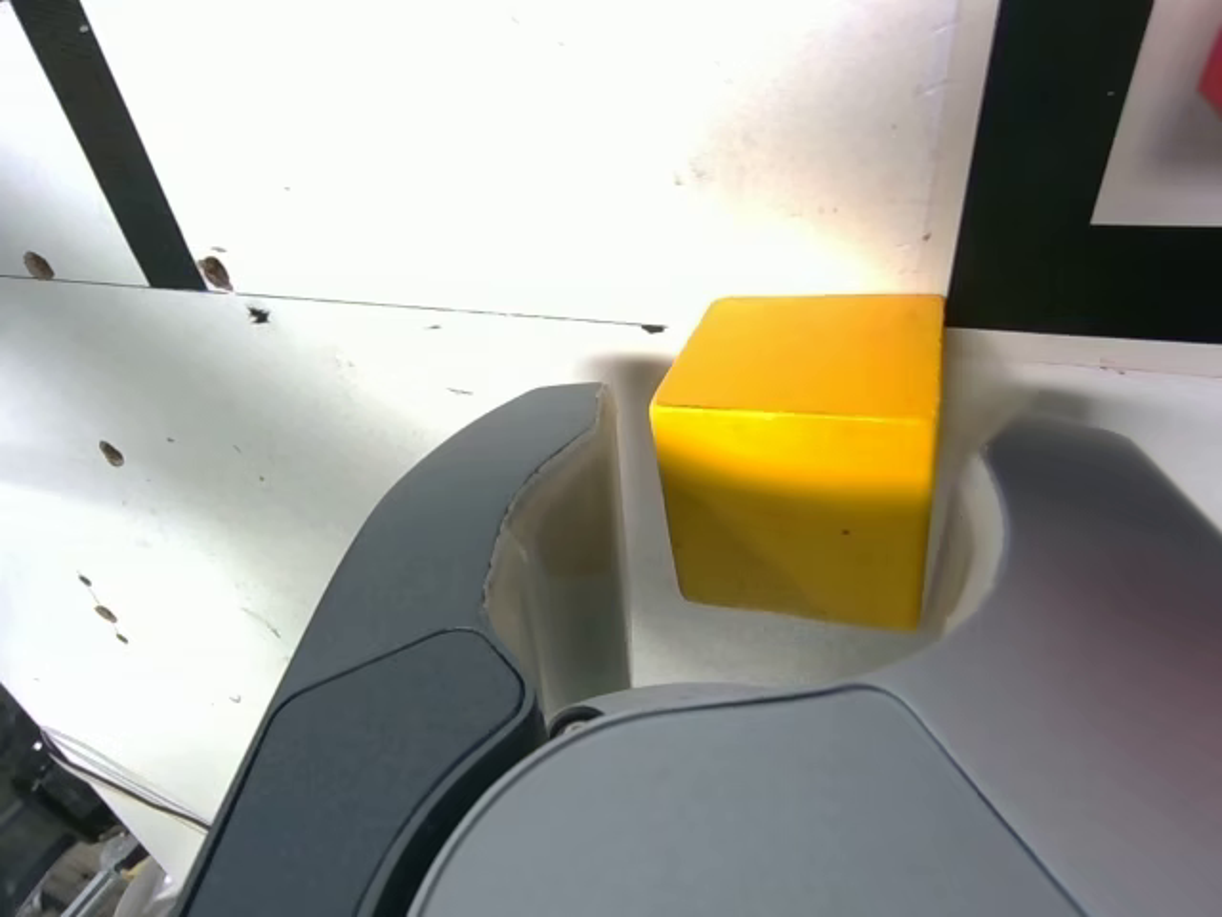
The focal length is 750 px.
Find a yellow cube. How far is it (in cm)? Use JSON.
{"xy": [795, 409], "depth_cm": 10.1}
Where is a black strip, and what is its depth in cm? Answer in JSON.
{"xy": [128, 172], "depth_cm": 17.2}
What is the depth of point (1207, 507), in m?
0.130
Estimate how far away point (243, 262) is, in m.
0.176
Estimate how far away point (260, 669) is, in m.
0.302
